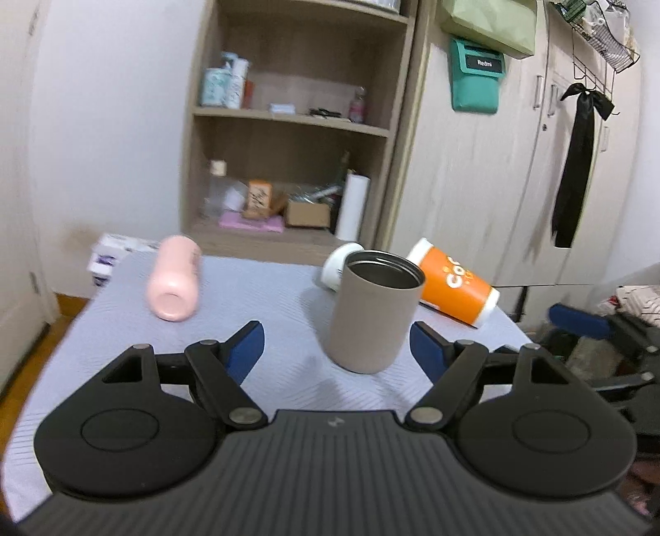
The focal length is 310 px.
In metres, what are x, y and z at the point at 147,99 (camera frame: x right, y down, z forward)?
(-0.646, -0.534, 0.819)

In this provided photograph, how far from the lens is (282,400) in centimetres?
23.4

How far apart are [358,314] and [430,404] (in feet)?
0.638

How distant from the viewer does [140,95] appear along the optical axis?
2.641 feet

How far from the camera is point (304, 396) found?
24.5 centimetres

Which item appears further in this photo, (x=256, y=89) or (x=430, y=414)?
(x=256, y=89)

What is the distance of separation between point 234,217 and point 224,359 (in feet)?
2.556

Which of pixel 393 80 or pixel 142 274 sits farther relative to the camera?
pixel 393 80

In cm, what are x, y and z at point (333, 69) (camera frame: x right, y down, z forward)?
(-0.3, -57.6, 83.6)

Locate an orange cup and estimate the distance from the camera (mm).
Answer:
[453,284], 383 mm

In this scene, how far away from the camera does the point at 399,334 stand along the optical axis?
0.879 ft

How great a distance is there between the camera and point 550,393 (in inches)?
2.25

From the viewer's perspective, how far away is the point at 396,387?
0.272 m

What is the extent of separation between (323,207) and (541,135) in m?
0.673

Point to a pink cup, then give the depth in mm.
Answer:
(175, 278), 281 mm

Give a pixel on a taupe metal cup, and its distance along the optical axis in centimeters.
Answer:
(373, 311), 25.0 centimeters

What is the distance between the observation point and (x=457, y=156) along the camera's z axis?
668 millimetres

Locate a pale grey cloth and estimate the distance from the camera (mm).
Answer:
[256, 297], 371 mm

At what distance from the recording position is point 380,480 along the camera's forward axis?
0.042m

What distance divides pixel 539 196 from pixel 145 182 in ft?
4.295

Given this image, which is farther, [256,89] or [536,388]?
[256,89]
